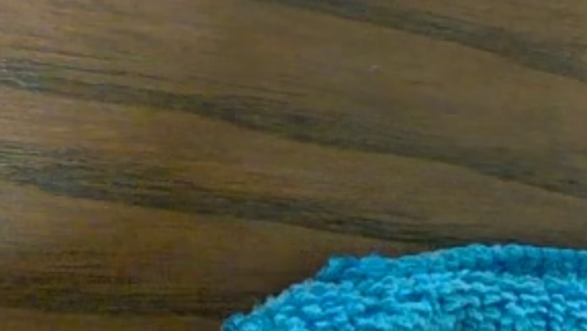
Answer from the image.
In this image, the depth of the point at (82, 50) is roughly 3 in.
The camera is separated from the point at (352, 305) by 3 in.
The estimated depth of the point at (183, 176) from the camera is 3 in.
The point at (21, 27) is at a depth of 3 in.
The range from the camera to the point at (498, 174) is 4 in.
